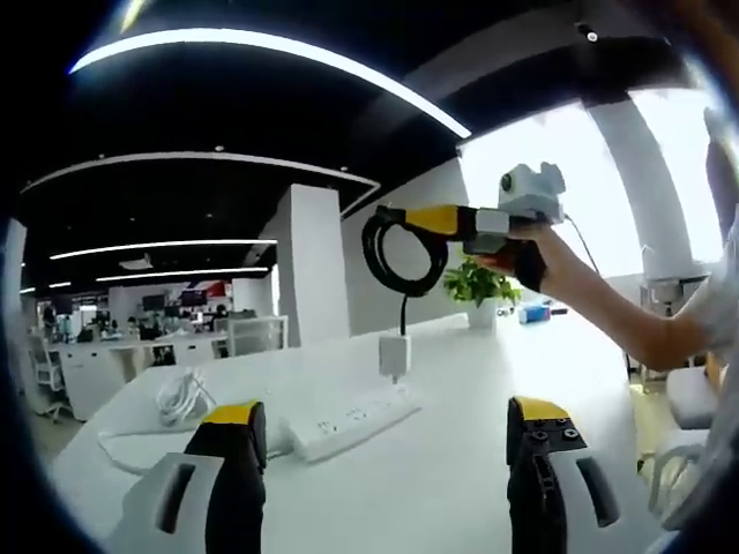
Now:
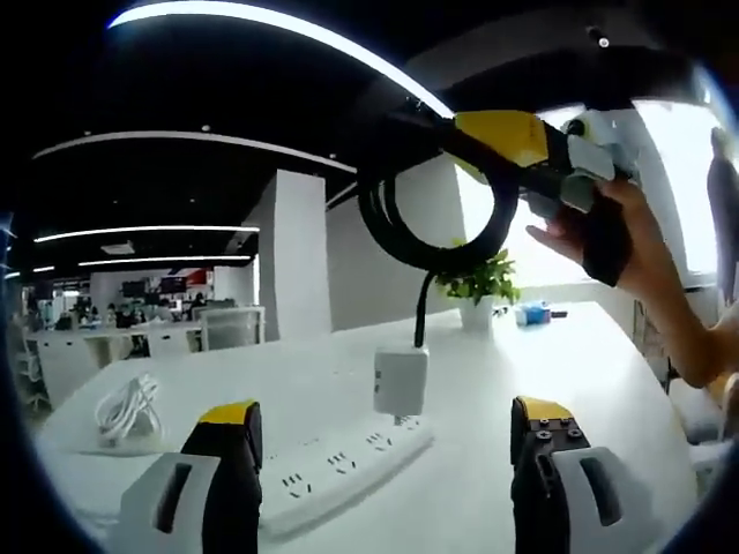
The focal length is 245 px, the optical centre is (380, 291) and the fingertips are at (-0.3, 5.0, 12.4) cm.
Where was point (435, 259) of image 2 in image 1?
[408, 287]
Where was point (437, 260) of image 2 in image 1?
[409, 287]
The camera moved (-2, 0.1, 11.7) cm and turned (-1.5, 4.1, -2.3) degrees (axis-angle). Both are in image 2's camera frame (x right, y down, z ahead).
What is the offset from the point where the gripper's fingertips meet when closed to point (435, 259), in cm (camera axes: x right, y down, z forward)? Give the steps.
Same point in image 1: (408, 287)
Lens distortion: small
Corrected for the turn = (408, 287) rotated by (1.5, -4.1, 2.3) degrees = (391, 281)
Parallax in x = 391 - 435 = -44 px
Pixels from centre = 391 - 380 = 11 px
Depth = (focal length * move right - pixels from centre * move ahead) / parallax = (245 * (-2) - 11 * 11.7) / (-44) = (-490 - 128.7) / (-44) = -618.7 / (-44) = 14.1 cm
Right of the camera = (x - centre x) * depth / focal length = (435 - 380) * 14.1 / 245 = 3.2 cm
Down from the camera = (y - centre y) * depth / focal length = (259 - 291) * 14.1 / 245 = -1.8 cm
Offset = (right, down, depth) - fingertips = (3.2, -1.8, 14.1) - (-0.3, 5.0, 12.4) = (3.5, -6.8, 1.7) cm
If I closed now, would that point be between the fingertips? no
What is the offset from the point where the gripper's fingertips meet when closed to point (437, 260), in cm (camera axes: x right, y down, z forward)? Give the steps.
Same point in image 1: (409, 287)
Lens distortion: small
Corrected for the turn = (409, 287) rotated by (1.5, -4.1, 2.3) degrees = (392, 281)
Parallax in x = 392 - 437 = -45 px
Pixels from centre = 392 - 380 = 12 px
Depth = (focal length * move right - pixels from centre * move ahead) / parallax = (245 * (-2) - 12 * 11.7) / (-45) = (-490 - 140.4) / (-45) = -630.4 / (-45) = 14.0 cm
Right of the camera = (x - centre x) * depth / focal length = (437 - 380) * 14.0 / 245 = 3.3 cm
Down from the camera = (y - centre y) * depth / focal length = (260 - 291) * 14.0 / 245 = -1.8 cm
Offset = (right, down, depth) - fingertips = (3.3, -1.8, 14.0) - (-0.3, 5.0, 12.4) = (3.6, -6.8, 1.6) cm
If I closed now, would that point be between the fingertips? no
